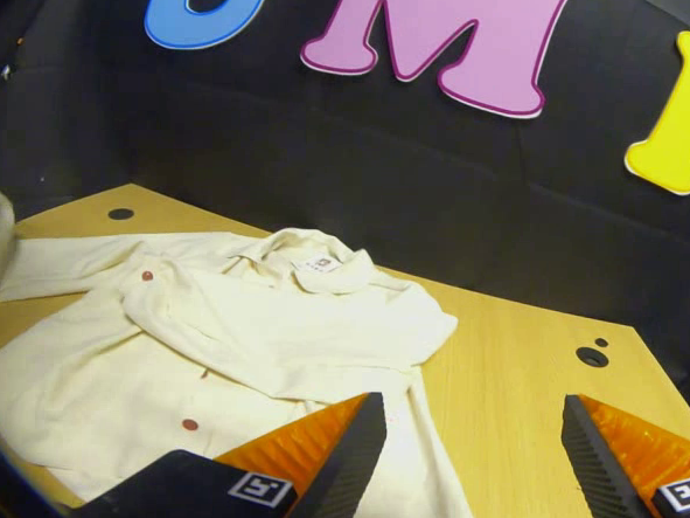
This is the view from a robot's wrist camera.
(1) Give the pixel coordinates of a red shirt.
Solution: Not in the image.
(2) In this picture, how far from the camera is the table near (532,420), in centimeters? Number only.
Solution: 31.7
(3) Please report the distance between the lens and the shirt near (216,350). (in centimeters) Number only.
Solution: 35.8
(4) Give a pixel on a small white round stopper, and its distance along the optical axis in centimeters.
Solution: No small white round stopper in this image.
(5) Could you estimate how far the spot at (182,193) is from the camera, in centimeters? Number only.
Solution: 70.9
